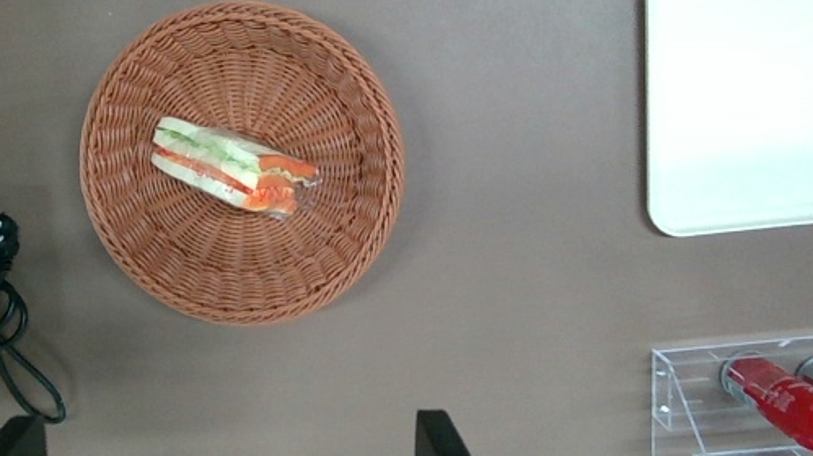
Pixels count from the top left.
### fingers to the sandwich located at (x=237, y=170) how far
0.412 m

